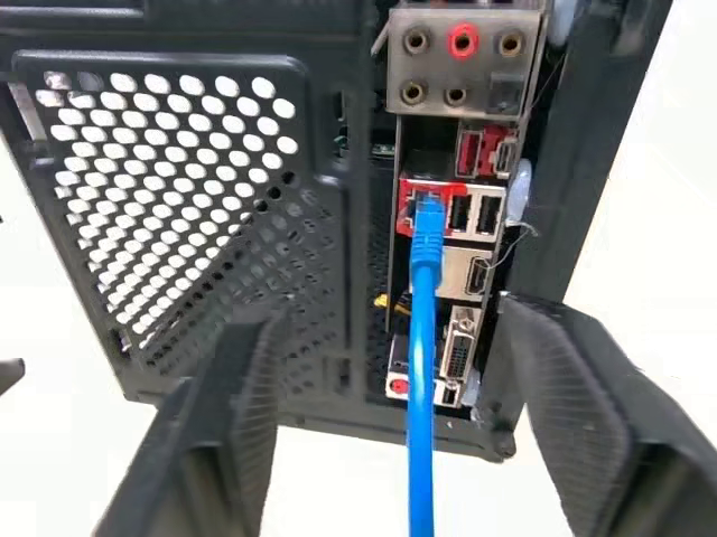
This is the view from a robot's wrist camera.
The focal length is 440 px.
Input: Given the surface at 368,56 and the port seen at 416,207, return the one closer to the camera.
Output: The surface at 368,56.
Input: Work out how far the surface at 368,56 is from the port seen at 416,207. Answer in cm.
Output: Around 4.5 cm.
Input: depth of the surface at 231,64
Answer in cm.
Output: Around 12.1 cm.
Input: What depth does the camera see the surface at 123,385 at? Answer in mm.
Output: Around 217 mm.
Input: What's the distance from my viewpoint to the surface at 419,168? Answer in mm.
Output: Around 136 mm.
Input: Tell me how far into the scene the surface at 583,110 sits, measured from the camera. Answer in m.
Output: Around 0.119 m.
